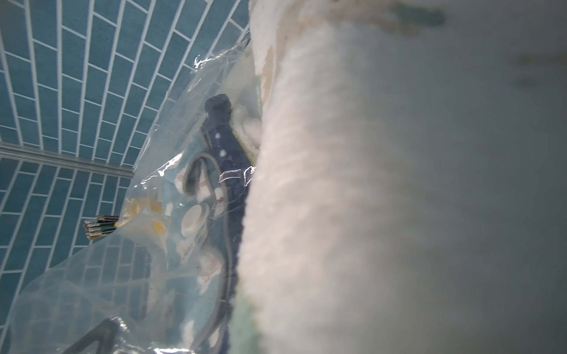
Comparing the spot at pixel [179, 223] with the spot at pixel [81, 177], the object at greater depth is the spot at pixel [81, 177].
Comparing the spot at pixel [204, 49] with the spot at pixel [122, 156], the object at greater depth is the spot at pixel [122, 156].
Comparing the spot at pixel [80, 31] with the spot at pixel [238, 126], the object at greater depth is the spot at pixel [80, 31].
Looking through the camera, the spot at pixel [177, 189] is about 33.6 cm away.
